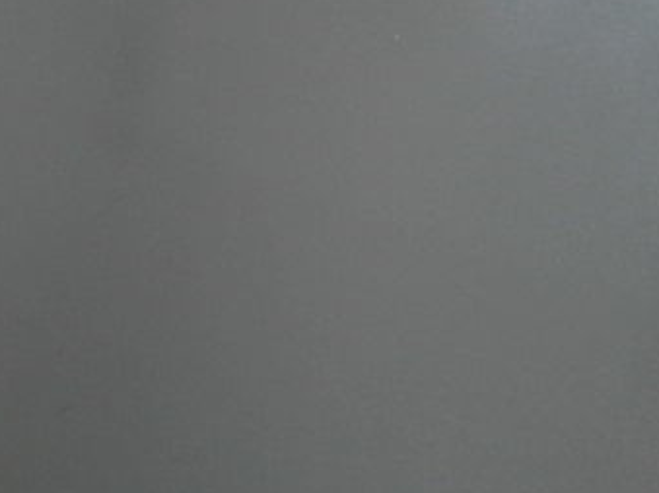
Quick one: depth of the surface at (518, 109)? 36.4 centimeters
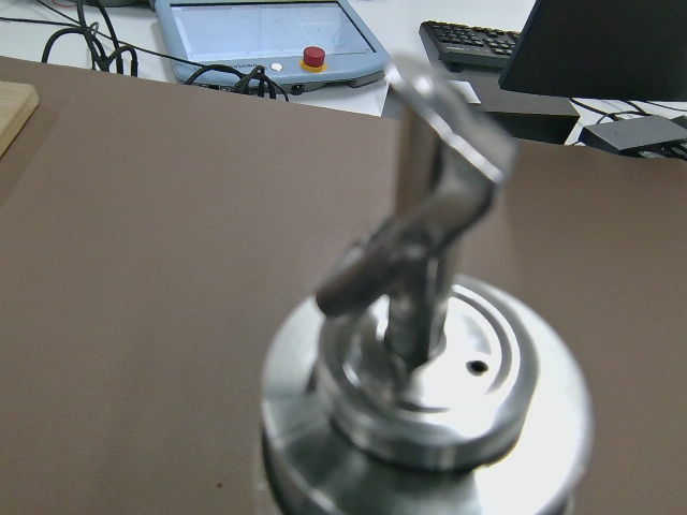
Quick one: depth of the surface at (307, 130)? 44.2 centimeters
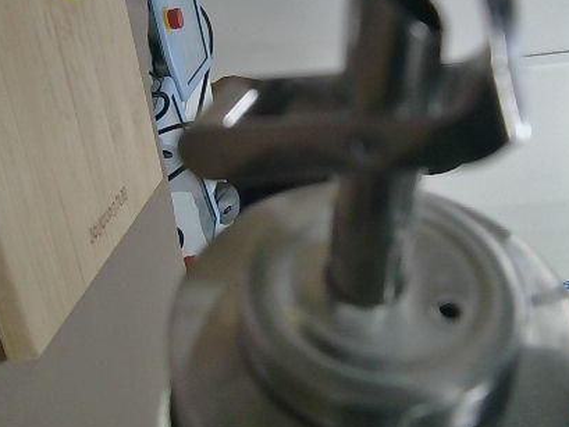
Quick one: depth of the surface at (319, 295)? 14.9 centimeters
